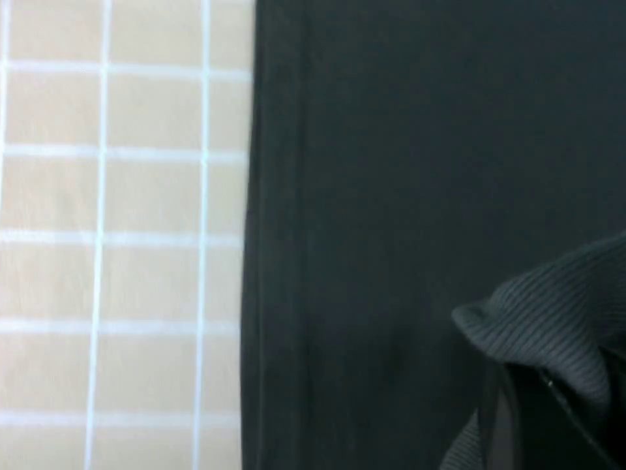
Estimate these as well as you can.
the point at (338,318) depth estimate - 10.9 inches
the point at (144,363)–the point at (338,318) distance - 3.6 inches
camera depth of the point at (551,209) - 11.2 inches
the point at (16,369) → the point at (298,286) length - 5.2 inches
the point at (580,100) to the point at (551,209) dist - 2.2 inches
distance from camera to the point at (298,286) - 11.0 inches
camera depth of the point at (16,369) - 10.6 inches
the point at (144,363) depth (from camera) - 10.8 inches
